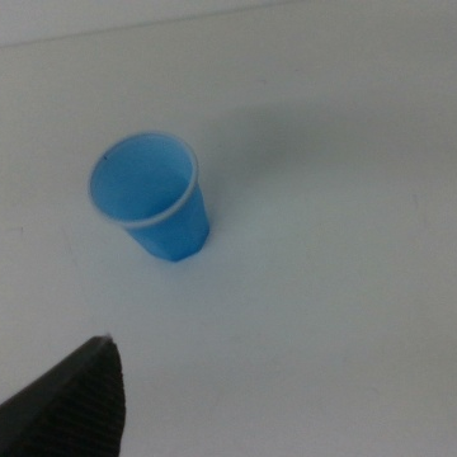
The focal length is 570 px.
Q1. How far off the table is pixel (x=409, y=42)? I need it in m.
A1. 0.000 m

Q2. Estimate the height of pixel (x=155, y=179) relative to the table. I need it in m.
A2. 0.037 m

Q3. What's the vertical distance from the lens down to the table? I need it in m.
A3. 0.355 m

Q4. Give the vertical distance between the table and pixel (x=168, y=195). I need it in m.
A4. 0.016 m

